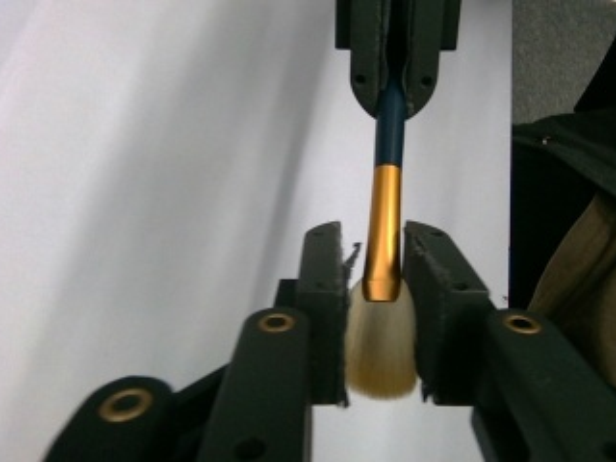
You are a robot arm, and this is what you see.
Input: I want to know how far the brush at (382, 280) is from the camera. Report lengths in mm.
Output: approximately 91mm
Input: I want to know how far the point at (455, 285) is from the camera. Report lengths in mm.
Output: approximately 74mm
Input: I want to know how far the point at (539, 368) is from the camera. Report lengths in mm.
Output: approximately 56mm
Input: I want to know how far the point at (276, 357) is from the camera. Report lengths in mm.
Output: approximately 61mm
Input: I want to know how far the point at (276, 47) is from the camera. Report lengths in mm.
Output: approximately 243mm
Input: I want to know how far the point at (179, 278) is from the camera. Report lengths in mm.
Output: approximately 201mm
